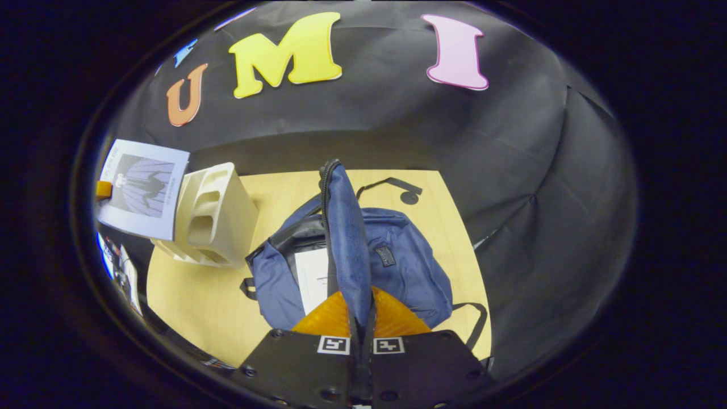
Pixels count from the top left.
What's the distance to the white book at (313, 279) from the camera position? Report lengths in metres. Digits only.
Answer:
0.360
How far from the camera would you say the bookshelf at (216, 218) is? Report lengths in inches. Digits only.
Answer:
12.1
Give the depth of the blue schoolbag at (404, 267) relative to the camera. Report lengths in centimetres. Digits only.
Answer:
34.9
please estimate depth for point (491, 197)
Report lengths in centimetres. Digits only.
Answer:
59.1
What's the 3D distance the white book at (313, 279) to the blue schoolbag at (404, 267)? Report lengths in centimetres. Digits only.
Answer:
18.5
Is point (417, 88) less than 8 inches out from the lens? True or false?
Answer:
False.
